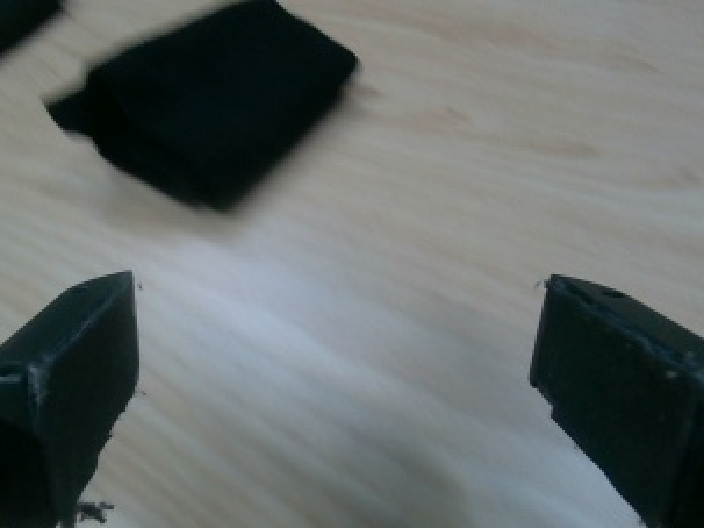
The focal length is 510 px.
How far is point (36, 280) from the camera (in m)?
0.174
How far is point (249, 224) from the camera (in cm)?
17.9
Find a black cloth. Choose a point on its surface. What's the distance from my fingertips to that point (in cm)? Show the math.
Where the fingertips would meet: at (324, 308), depth ~ 11.2 cm
Black cloth: at (194, 110), depth ~ 17.5 cm
Ahead = object depth - fingertip depth = 17.5 - 11.2 = 6.3 cm
Right of the fingertips ~ -4.0 cm
Down from the fingertips ~ -6.5 cm
Distance = sqrt(ahead**2 + right**2 + down**2) = sqrt(6.3**2 + (-4.0)**2 + (-6.5)**2) = 9.9 cm
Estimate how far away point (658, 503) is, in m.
0.068
